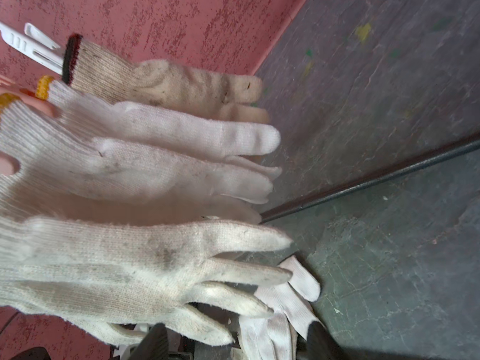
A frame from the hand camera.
- Horizontal alignment with the white glove at x=269, y=339 requires moving which way, left or right?
- right
- Checking alignment with the dirty cream glove at x=152, y=90: does the arm go left or right?
- left
- in gripper frame, up/down to the dirty cream glove at x=152, y=90? Roughly is fine.
- up 8 cm
